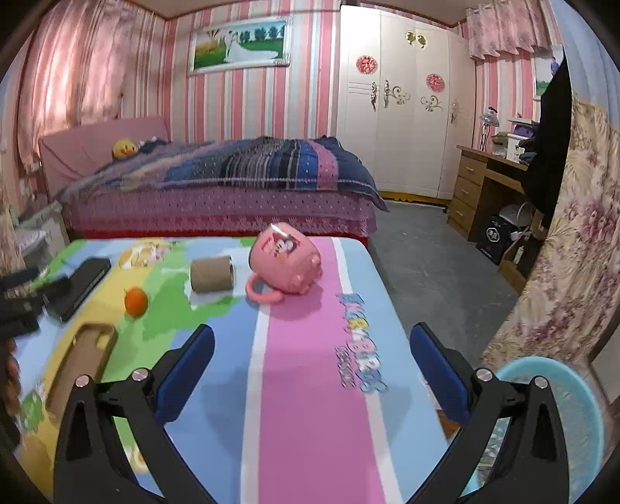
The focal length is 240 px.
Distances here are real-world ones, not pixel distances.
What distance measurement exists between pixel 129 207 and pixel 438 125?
2.745 metres

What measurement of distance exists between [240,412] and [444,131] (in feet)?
9.088

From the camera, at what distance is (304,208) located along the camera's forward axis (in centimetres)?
102.1

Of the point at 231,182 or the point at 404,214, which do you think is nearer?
the point at 231,182

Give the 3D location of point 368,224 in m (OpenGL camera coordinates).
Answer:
(0.250, 0.131, -1.007)

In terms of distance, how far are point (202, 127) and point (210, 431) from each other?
10.654 ft

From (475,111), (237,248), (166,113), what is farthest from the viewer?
(166,113)

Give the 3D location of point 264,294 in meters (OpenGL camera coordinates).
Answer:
(-0.059, -0.051, -0.301)

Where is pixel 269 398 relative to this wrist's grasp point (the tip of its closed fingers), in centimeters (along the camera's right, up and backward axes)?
(-3.8, -9.0, -5.1)

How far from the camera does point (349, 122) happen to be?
2.029 metres

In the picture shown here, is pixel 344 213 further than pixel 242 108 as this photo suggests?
No

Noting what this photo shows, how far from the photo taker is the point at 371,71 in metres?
1.757

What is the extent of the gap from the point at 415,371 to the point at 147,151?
9.018 feet

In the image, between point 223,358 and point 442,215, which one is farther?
point 442,215

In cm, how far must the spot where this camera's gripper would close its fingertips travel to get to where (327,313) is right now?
15.0

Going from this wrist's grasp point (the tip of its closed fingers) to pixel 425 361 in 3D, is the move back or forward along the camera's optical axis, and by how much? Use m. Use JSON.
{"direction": "back", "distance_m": 0.040}

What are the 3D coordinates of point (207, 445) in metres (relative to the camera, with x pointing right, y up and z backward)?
(-0.083, -0.154, -0.133)

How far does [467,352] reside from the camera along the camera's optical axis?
761 millimetres

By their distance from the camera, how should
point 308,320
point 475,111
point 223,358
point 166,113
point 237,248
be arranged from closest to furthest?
point 223,358 < point 308,320 < point 237,248 < point 475,111 < point 166,113

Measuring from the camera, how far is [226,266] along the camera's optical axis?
0.292m

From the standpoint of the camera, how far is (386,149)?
2152mm

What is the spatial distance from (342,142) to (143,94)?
8.352 ft

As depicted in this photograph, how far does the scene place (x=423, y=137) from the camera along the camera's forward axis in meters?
2.061

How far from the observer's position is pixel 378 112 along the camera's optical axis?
6.454 ft

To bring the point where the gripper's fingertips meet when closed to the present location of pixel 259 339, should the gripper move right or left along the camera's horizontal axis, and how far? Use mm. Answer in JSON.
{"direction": "left", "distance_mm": 55}

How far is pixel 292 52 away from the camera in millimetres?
2081

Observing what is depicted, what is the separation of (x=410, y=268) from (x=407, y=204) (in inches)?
50.59
